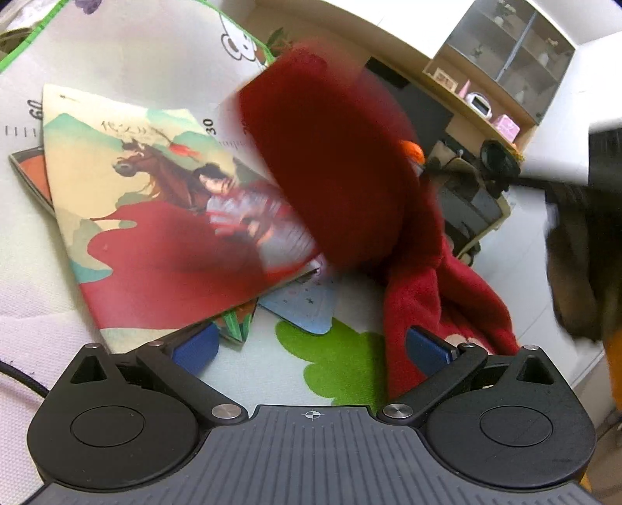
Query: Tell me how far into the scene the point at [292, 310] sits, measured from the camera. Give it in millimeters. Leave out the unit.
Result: 206
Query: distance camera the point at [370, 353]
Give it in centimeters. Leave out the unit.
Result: 21.6
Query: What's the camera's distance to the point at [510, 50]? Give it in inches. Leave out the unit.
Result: 55.1
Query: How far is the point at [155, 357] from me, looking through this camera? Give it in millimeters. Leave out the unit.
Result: 80
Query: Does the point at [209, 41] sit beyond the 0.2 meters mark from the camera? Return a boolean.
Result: True
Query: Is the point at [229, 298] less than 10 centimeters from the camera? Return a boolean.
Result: False
